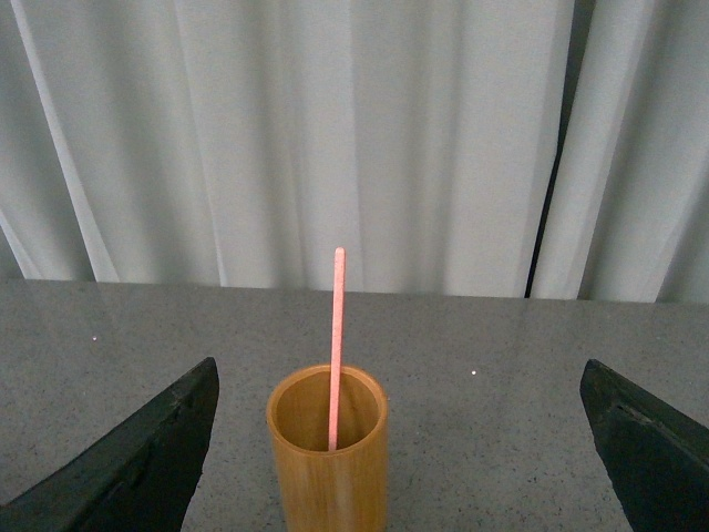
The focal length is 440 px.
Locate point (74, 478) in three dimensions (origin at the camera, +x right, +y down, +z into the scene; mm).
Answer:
(-41, 30, 64)

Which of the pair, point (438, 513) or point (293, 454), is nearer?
point (293, 454)

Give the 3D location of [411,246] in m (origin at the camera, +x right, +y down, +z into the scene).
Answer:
(0.082, -0.036, 0.642)

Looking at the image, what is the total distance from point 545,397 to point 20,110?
0.748 metres

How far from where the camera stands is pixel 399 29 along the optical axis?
49.0cm

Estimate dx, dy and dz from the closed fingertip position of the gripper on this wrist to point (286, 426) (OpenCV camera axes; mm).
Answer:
(-56, 87, 210)

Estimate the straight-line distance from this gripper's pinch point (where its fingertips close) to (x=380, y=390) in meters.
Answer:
0.206

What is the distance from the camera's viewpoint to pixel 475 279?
0.636 metres

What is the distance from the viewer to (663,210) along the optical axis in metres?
0.557

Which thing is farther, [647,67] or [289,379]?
[647,67]

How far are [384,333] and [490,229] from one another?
0.197m

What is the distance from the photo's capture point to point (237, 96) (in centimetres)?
52.7

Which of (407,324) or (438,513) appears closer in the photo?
(438,513)

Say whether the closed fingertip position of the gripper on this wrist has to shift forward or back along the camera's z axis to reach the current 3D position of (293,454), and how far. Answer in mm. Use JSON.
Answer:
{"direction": "forward", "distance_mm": 164}

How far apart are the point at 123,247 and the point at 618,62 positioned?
69.2 cm

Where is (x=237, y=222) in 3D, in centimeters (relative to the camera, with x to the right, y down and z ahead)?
(-16.5, -6.9, 62.0)

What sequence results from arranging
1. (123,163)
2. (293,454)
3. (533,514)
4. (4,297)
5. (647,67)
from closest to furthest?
(293,454) < (533,514) < (647,67) < (123,163) < (4,297)

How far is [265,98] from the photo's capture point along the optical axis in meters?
0.549

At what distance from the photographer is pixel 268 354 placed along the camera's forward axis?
21.26 inches

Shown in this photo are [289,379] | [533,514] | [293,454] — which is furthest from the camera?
[533,514]

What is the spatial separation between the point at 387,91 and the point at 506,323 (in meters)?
0.333

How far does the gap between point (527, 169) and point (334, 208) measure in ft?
0.826

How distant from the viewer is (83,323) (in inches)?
23.70

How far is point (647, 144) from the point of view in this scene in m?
0.543

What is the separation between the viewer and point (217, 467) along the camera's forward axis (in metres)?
0.402

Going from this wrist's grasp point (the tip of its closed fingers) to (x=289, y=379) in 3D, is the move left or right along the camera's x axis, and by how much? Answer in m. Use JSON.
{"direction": "left", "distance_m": 0.055}

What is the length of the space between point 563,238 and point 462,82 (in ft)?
0.814
